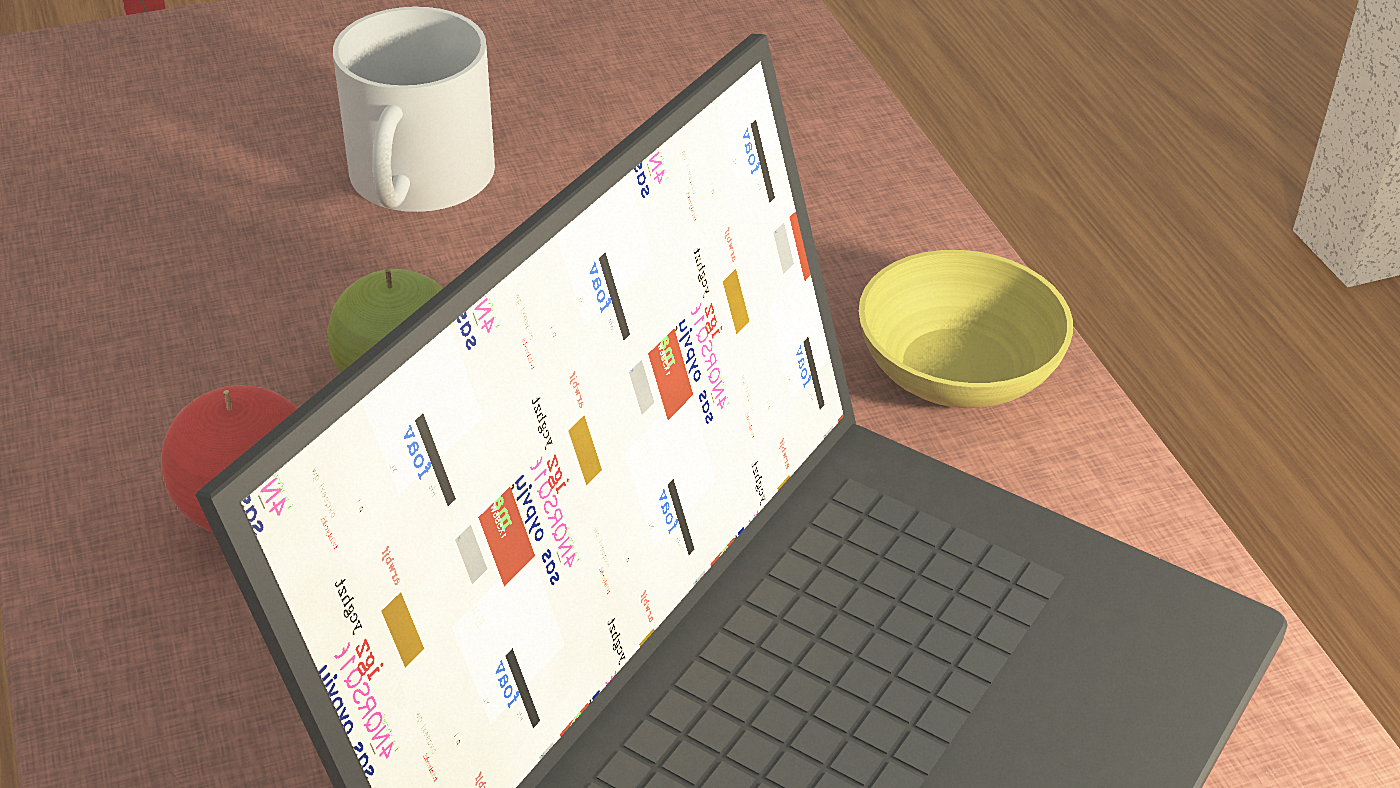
The estimated distance from the surface at (x=1028, y=601) to the surface at (x=840, y=30) is 500 mm.
The z-distance from the camera to the bowl at (x=964, y=327) is 983 mm.
The camera's distance to the mug at (x=420, y=123) is greater than its distance to the surface at (x=502, y=337) by 319 mm.
